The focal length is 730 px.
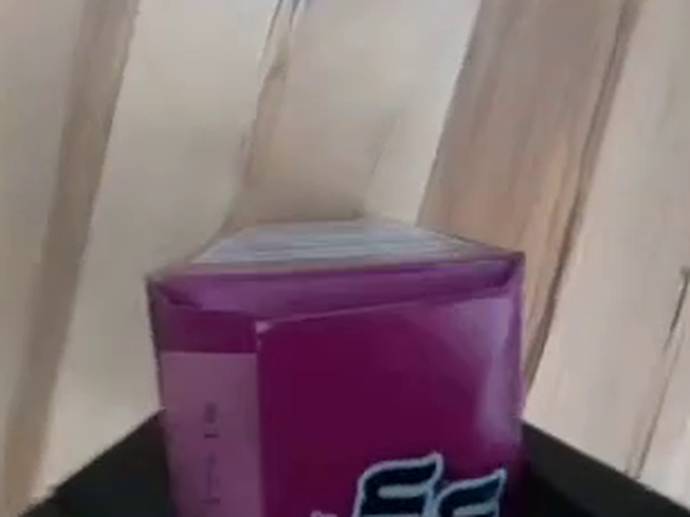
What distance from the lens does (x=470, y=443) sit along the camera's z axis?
74 mm

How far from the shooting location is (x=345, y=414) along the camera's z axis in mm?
71

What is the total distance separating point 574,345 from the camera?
0.687ft

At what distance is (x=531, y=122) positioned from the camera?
0.204m

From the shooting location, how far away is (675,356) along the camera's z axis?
0.210 meters

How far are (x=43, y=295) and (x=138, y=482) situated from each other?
5.79 inches

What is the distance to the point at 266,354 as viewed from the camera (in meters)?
0.069

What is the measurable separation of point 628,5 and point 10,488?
22.2cm

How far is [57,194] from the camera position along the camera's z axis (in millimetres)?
203

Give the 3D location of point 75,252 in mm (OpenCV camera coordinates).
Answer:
(-78, -2, 204)

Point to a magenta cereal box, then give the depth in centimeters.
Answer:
(340,464), 7.1 centimeters

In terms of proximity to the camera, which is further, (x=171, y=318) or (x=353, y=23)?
(x=353, y=23)

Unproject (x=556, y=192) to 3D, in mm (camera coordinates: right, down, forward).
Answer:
(56, -17, 205)

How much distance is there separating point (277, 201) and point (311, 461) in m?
0.139

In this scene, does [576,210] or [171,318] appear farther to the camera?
[576,210]

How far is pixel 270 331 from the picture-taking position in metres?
0.069

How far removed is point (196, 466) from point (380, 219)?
5.37 inches
